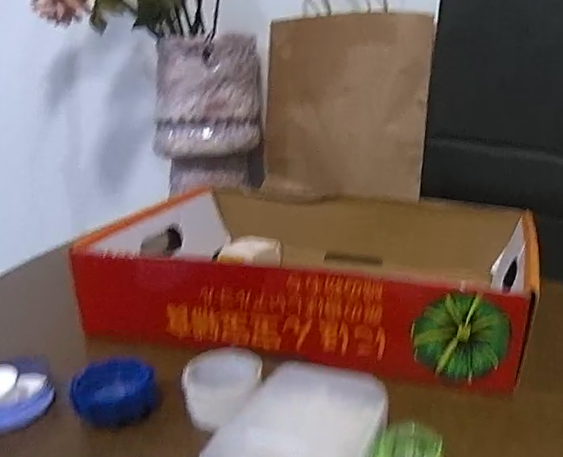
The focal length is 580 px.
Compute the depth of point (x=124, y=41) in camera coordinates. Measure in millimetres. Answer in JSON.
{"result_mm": 868}
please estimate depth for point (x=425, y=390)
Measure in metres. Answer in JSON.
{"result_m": 0.342}
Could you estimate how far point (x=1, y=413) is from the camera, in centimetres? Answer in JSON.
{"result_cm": 31.7}
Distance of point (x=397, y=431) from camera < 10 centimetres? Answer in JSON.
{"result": false}
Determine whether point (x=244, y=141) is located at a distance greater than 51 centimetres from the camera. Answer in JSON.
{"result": true}
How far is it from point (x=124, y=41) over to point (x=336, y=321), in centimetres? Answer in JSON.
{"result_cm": 69.3}
